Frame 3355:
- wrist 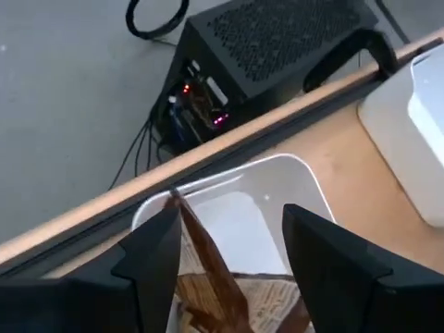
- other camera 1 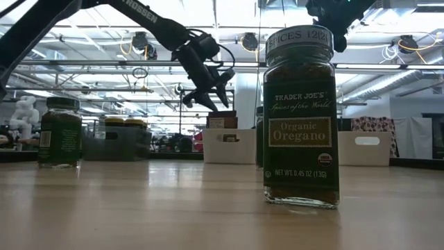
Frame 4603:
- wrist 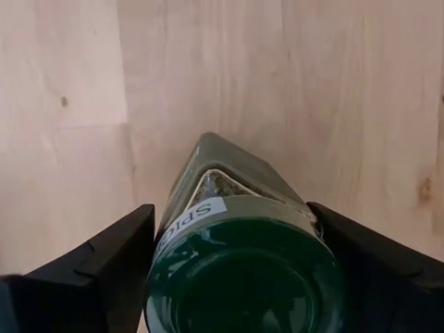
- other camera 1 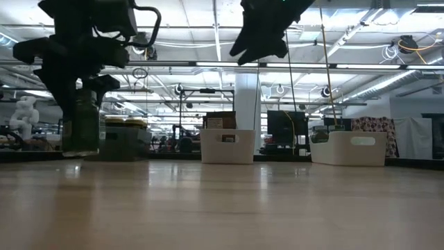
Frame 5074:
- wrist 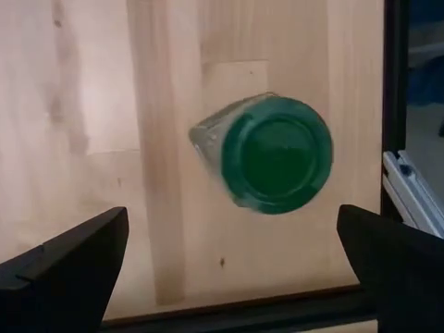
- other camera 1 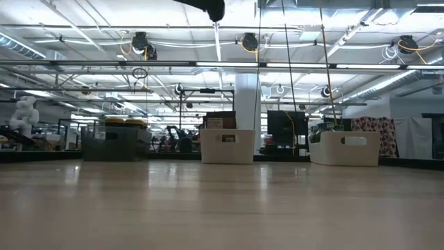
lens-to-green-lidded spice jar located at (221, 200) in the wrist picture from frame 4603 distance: 7cm
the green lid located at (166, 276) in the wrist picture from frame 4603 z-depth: 6cm
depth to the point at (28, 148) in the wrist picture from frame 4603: 17cm
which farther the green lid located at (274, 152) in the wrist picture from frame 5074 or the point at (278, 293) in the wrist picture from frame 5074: the point at (278, 293) in the wrist picture from frame 5074
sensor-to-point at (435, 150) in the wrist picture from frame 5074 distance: 114cm
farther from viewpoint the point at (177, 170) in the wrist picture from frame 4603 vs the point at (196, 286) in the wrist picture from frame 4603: the point at (177, 170) in the wrist picture from frame 4603
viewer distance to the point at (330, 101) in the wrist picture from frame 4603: 18cm
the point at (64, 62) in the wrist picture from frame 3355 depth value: 113cm
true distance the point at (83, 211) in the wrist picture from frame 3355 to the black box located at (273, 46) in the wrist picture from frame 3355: 67cm
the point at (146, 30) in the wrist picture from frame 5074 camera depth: 20cm
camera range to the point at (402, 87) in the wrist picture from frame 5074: 24cm
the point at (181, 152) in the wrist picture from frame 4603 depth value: 18cm
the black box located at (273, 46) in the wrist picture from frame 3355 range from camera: 75cm
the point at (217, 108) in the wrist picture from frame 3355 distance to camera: 80cm
